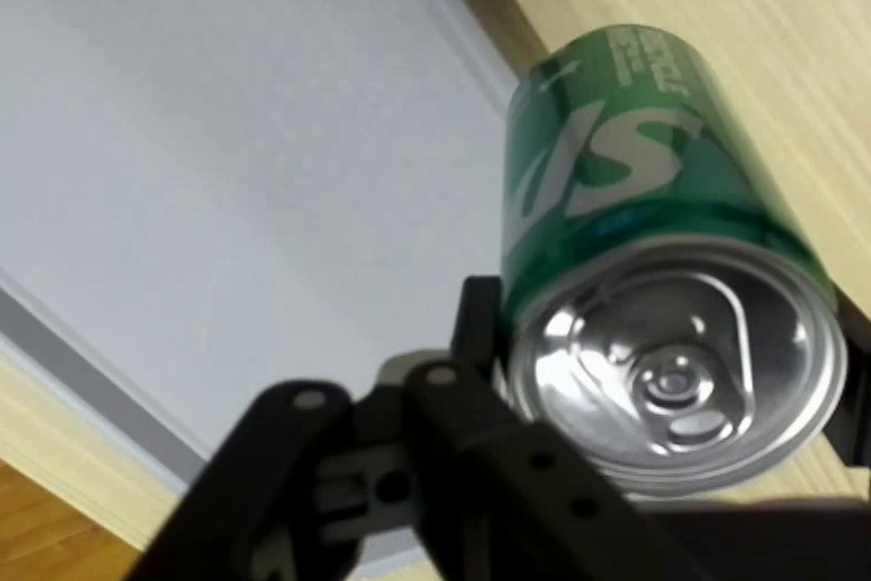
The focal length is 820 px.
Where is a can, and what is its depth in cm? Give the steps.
Location: (677, 341)
Edge pixels: (509, 348), (778, 192)
Size in pixels = √((778 − 509)² + (348 − 192)²) = 311 px
Actual size ≈ 5.4 cm
Distance from the camera = focal length × actual size / size in pixels = 820 × 5.4 / 311 = 14.2 cm
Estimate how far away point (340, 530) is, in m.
0.114
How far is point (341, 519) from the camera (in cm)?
11.4
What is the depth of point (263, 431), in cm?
10.8
